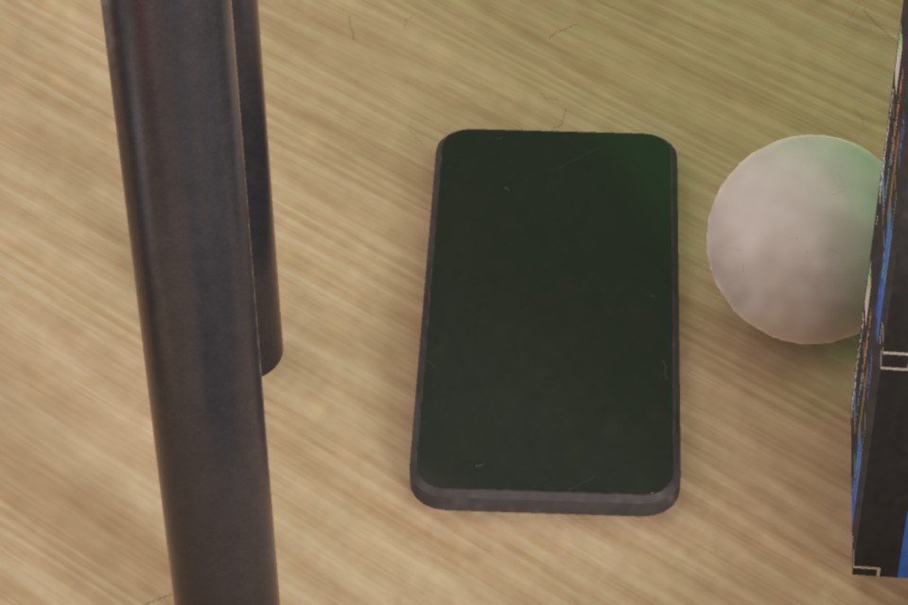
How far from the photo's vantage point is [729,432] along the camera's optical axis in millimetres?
746

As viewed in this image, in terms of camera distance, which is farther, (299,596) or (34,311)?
(34,311)

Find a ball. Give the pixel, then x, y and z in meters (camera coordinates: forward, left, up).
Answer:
(797, 237), at (0.730, -0.090, 0.017)

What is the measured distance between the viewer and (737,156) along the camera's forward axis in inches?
32.52

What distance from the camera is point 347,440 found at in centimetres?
74.5

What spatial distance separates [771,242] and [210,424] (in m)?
0.197

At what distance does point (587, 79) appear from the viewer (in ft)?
2.796

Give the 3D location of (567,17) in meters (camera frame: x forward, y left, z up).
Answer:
(0.874, -0.035, 0.089)

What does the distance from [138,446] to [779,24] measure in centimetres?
25.8

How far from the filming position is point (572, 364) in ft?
2.470

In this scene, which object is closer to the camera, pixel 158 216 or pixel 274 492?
pixel 158 216

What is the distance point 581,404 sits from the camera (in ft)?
2.435

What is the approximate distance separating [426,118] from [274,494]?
0.157 meters

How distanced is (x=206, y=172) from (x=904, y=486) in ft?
0.723

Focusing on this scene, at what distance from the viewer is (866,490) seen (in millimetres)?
686

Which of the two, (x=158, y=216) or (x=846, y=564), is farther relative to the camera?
(x=846, y=564)

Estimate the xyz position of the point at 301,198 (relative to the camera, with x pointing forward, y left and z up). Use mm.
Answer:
(815, 45, 30)

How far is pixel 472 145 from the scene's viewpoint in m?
0.818
